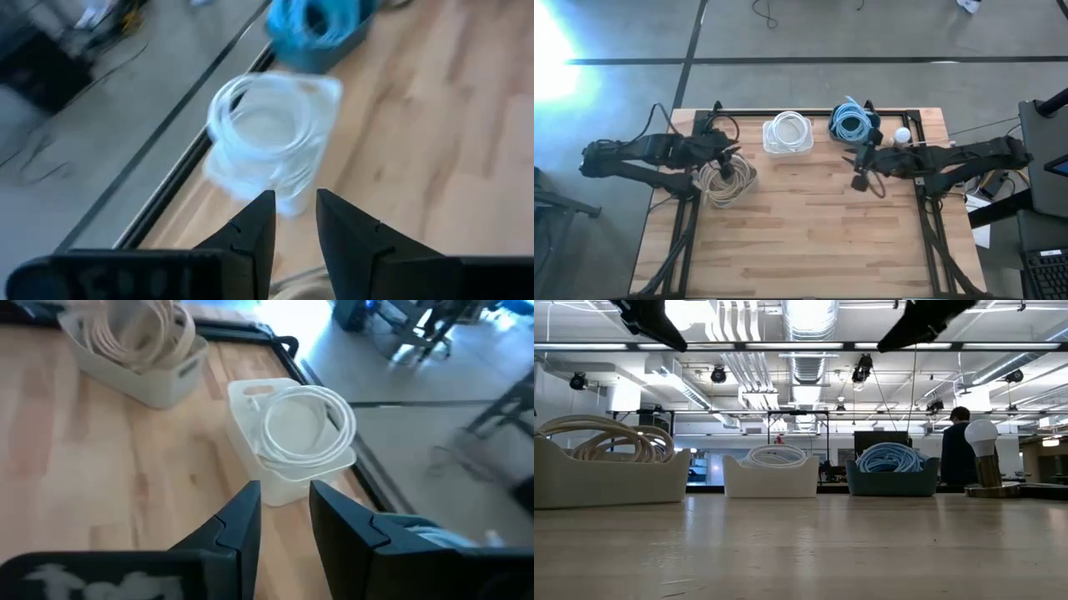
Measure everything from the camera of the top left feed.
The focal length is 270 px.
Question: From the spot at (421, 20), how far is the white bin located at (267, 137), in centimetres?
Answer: About 40.3 centimetres apart.

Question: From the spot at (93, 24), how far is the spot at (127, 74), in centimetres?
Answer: About 85.5 centimetres apart.

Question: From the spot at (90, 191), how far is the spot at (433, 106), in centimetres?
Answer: About 184.0 centimetres apart.

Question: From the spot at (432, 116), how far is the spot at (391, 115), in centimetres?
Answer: About 5.8 centimetres apart.

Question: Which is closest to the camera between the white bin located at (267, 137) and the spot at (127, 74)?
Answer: The white bin located at (267, 137), I think.

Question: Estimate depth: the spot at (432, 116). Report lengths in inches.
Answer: Its depth is about 16.0 inches.

